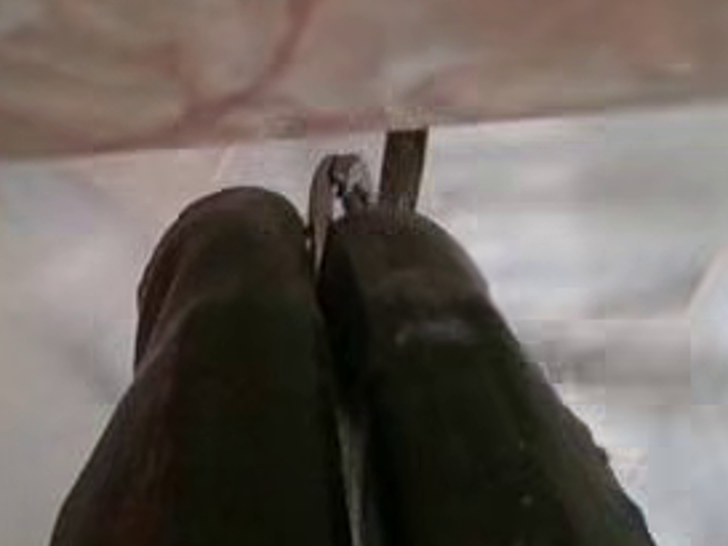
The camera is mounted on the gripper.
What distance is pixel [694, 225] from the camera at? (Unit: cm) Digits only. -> 71
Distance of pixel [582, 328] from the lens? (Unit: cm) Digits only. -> 70
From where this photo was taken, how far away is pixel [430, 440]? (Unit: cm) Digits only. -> 7
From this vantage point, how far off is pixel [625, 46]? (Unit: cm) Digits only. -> 41
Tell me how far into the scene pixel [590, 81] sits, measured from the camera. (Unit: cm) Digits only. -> 44
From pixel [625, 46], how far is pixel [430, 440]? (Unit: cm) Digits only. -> 37
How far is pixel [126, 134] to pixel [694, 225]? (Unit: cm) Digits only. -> 41
